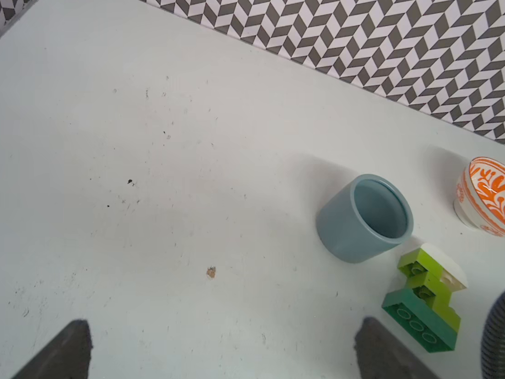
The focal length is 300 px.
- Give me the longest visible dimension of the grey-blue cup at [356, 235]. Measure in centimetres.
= 10.0
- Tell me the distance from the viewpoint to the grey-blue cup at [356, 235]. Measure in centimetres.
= 32.1
